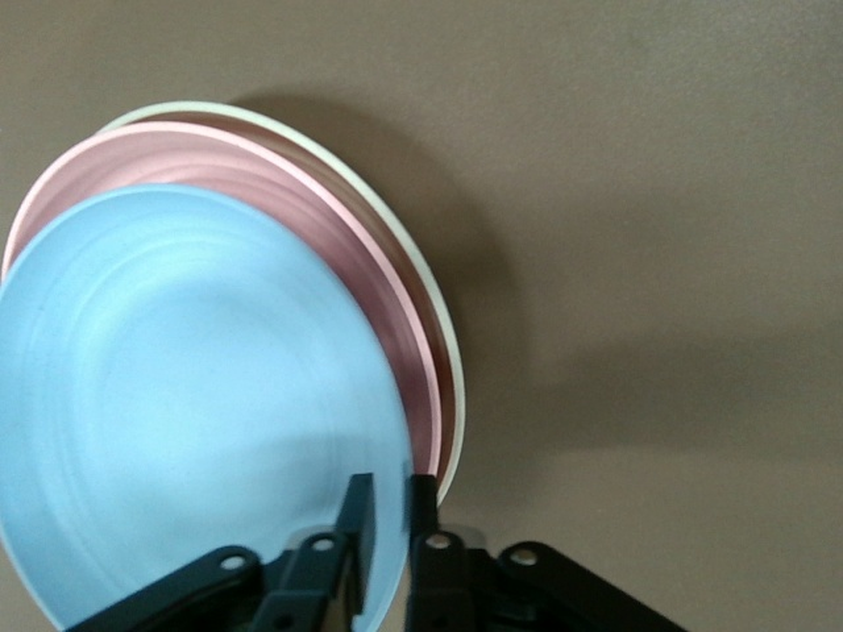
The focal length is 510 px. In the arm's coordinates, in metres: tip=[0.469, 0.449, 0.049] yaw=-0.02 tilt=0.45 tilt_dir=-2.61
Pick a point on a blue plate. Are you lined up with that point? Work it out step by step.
Blue plate: pixel (185, 395)
Going straight down, the gripper lands at: (391, 502)
Error right in the picture ≈ -0.088 m
Error up in the picture ≈ 0.018 m
Picture right, in the arm's axes = (cos(yaw), sin(yaw)) = (cos(-0.02), sin(-0.02)) = (1.000, -0.020)
Picture up, in the arm's axes = (-sin(yaw), cos(yaw)) = (0.020, 1.000)
Move = error right × picture right + error up × picture up = -0.088 × (1.000, -0.020) + 0.018 × (0.020, 1.000) = (-0.088, 0.020) m
Target = tip + move = (0.469, 0.449) + (-0.088, 0.020) = (0.381, 0.469) m
Length of the move = √((-0.088)² + 0.020²) = 0.090 m
Lined up (within 0.02 m)? 0.090 ≥ 0.02, so no
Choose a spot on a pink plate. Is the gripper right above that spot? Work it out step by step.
Pink plate: pixel (262, 165)
Going straight down, the gripper lands at: (391, 502)
Error right in the picture ≈ -0.055 m
Error up in the picture ≈ 0.102 m
Picture right, in the arm's axes = (cos(yaw), sin(yaw)) = (cos(-0.02), sin(-0.02)) = (1.000, -0.020)
Picture up, in the arm's axes = (-sin(yaw), cos(yaw)) = (0.020, 1.000)
Move = error right × picture right + error up × picture up = -0.055 × (1.000, -0.020) + 0.102 × (0.020, 1.000) = (-0.053, 0.103) m
Target = tip + move = (0.469, 0.449) + (-0.053, 0.103) = (0.416, 0.552) m
Length of the move = √((-0.053)² + 0.103²) = 0.116 m
Lined up (within 0.02 m)? 0.116 ≥ 0.02, so no
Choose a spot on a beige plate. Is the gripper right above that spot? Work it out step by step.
Beige plate: pixel (456, 377)
Going straight down, the gripper lands at: (391, 502)
Error right in the picture ≈ 0.008 m
Error up in the picture ≈ 0.028 m
Picture right, in the arm's axes = (cos(yaw), sin(yaw)) = (cos(-0.02), sin(-0.02)) = (1.000, -0.020)
Picture up, in the arm's axes = (-sin(yaw), cos(yaw)) = (0.020, 1.000)
Move = error right × picture right + error up × picture up = 0.008 × (1.000, -0.020) + 0.028 × (0.020, 1.000) = (0.009, 0.028) m
Target = tip + move = (0.469, 0.449) + (0.009, 0.028) = (0.478, 0.477) m
Length of the move = √(0.009² + 0.028²) = 0.029 m
Lined up (within 0.02 m)? 0.029 ≥ 0.02, so no
